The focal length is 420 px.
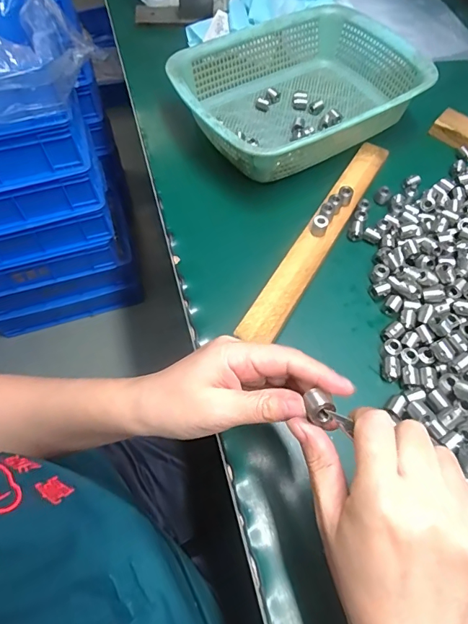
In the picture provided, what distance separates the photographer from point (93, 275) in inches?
43.19

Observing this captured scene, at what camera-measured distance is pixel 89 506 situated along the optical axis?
269 millimetres

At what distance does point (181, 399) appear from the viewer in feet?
0.86

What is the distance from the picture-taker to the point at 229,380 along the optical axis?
26.3 centimetres

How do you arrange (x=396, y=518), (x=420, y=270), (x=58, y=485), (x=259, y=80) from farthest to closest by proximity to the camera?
(x=259, y=80) → (x=420, y=270) → (x=58, y=485) → (x=396, y=518)

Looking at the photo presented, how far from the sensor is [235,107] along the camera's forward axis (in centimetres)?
55.7

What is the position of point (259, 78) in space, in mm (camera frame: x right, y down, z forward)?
(36, -336, 573)

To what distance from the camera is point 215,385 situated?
0.26 metres

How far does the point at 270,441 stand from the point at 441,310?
212 mm

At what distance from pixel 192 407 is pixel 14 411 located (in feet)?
0.48

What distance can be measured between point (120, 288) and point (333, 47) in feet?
2.73

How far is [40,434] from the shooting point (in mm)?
312

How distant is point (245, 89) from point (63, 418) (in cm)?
48.9

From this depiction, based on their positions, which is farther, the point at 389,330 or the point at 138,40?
the point at 138,40

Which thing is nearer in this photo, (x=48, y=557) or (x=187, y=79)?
(x=48, y=557)

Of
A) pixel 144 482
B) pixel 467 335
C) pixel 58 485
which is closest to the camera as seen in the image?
pixel 58 485

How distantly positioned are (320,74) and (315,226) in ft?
1.00

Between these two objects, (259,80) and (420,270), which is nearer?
(420,270)

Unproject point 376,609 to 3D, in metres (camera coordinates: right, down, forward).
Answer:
(0.068, 0.139, 0.206)

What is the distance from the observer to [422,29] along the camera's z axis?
0.75m

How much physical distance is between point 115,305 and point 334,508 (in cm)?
110.7

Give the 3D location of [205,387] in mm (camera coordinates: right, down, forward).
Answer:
(-16, 44, 259)

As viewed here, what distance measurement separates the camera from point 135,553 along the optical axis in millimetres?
272
